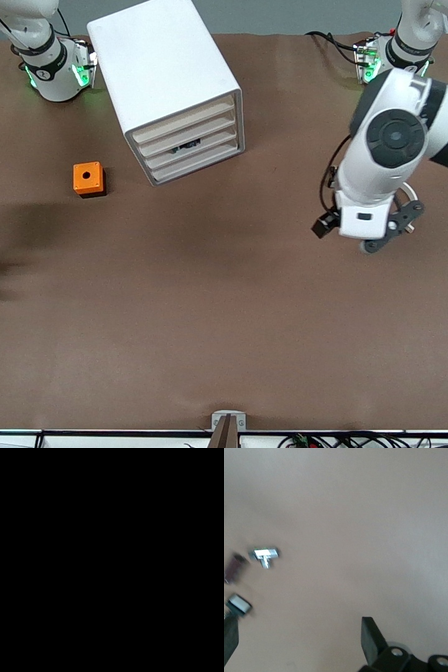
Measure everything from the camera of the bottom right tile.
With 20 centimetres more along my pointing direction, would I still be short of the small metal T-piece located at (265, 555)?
Yep.

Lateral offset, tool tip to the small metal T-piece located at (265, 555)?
Estimate: 3.3 inches left.

